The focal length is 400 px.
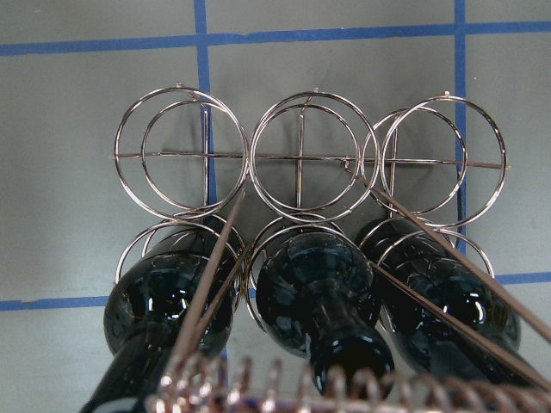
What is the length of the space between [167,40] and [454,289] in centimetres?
31.0

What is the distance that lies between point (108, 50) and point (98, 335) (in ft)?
0.89

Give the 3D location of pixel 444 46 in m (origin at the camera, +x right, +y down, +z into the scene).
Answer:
(0.151, -0.145, 0.364)

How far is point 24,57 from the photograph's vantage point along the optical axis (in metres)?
0.36

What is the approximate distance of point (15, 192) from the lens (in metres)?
0.37

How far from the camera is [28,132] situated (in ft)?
1.20

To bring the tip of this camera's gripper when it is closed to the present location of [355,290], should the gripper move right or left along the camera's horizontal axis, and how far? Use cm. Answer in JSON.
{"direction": "right", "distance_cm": 3.0}

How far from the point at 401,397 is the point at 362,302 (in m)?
0.07

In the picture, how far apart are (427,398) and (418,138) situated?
0.28m

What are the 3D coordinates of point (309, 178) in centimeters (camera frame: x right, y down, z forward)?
(2.7, -2.4, 37.6)

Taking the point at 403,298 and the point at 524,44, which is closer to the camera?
the point at 403,298

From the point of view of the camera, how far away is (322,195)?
1.243ft

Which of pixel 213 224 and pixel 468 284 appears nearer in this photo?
pixel 468 284

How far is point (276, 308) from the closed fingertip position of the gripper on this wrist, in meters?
0.06

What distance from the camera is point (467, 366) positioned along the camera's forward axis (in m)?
0.19

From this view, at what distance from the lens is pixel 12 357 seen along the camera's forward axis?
389mm

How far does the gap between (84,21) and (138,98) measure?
0.08m

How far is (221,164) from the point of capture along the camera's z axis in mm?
373

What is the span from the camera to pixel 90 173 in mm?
370

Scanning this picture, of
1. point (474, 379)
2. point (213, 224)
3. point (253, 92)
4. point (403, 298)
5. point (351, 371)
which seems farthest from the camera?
point (253, 92)

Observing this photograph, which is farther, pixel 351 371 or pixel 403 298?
pixel 403 298

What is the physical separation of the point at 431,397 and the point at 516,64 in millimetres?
344

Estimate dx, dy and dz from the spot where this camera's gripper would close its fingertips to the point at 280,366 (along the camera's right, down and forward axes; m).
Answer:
(-0.011, 0.102, 0.236)

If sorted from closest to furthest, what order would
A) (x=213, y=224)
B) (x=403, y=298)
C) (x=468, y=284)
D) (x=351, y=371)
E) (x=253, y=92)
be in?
(x=351, y=371), (x=468, y=284), (x=403, y=298), (x=213, y=224), (x=253, y=92)

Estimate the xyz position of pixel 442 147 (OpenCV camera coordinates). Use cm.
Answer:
(15.2, -5.3, 37.5)

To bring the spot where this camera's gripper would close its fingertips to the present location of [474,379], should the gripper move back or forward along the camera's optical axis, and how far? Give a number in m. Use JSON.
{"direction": "forward", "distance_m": 0.020}

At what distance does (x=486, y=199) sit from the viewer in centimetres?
38.3
